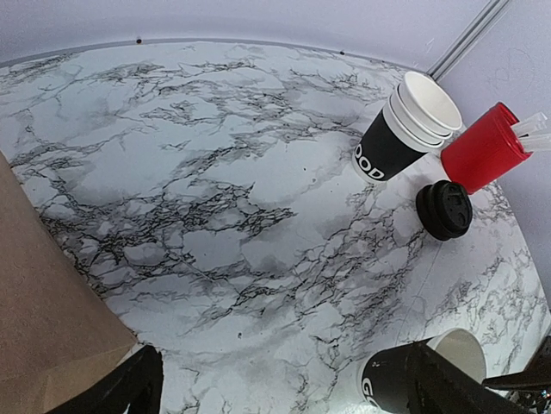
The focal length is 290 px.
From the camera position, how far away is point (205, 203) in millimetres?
292

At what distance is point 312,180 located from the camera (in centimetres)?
35.3

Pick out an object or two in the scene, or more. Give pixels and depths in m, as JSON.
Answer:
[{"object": "marble table", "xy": [216, 172], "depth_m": 0.312}, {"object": "round black plastic lid", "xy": [443, 210], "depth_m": 0.359}]

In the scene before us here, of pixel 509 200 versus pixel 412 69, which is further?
pixel 412 69

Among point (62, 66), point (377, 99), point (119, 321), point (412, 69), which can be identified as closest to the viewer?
point (119, 321)

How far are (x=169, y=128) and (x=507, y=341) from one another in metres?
0.609

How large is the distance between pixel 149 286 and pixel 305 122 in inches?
11.41

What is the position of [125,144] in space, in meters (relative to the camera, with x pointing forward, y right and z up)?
(0.288, -0.174, 0.076)

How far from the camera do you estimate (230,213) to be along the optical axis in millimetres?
297

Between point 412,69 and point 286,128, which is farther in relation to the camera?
point 412,69

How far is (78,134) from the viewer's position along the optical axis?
272 millimetres

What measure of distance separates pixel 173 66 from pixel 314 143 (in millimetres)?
231

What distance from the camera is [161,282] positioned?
244 mm

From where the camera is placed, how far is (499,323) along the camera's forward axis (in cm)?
36.9

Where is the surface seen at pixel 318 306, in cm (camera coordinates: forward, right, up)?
(28.5, 3.9, -9.6)

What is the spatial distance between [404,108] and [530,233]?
1.796ft

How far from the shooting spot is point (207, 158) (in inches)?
12.44

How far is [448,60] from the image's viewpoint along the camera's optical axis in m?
0.643
